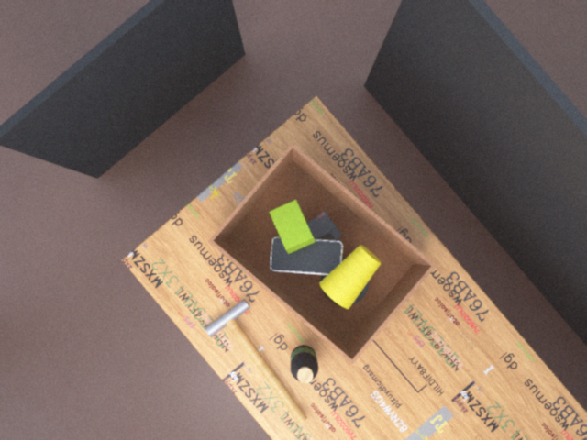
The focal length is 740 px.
Between the cup at (350, 277) and the block at (292, 226), the distance is 0.16 m.
The z-distance from the camera to pixel (389, 178) is 2.33 m.
The distance between the camera and the cup at (350, 277) comes out to 1.48 m.
In camera coordinates, the block at (292, 226) has a depth of 1.52 m.
